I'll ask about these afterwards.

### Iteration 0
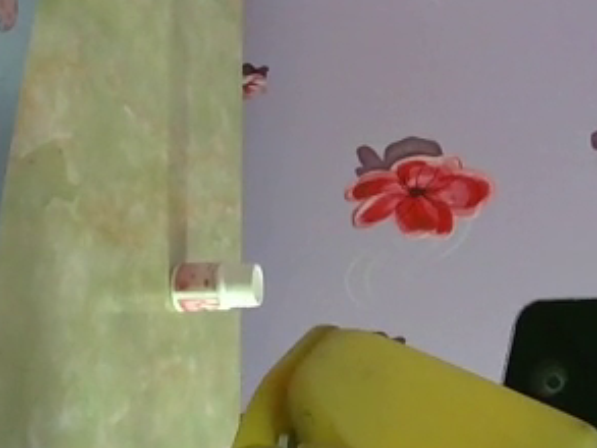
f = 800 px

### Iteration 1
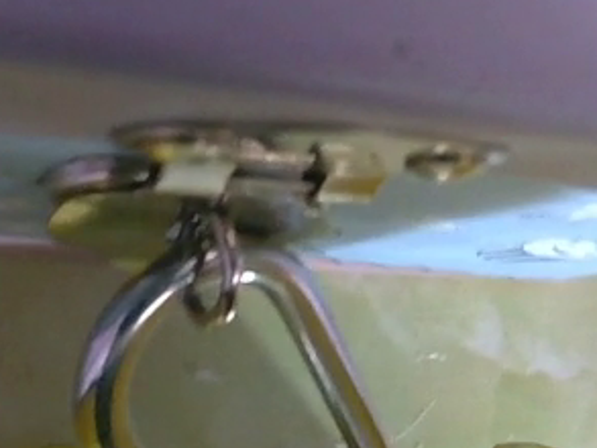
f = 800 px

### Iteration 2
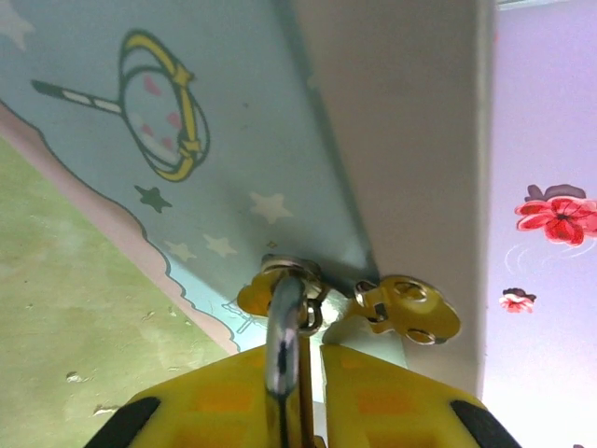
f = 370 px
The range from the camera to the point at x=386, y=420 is 58 millimeters.
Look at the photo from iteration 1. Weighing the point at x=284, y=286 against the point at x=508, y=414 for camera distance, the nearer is the point at x=284, y=286.
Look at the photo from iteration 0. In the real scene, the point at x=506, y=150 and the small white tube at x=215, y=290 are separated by 313 millimeters, point to point.
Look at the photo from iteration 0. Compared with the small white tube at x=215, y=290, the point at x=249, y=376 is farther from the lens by 205 millimeters.
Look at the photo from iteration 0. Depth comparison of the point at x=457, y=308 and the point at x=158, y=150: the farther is the point at x=457, y=308.
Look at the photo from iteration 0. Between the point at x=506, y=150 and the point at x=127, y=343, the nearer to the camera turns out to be the point at x=127, y=343.
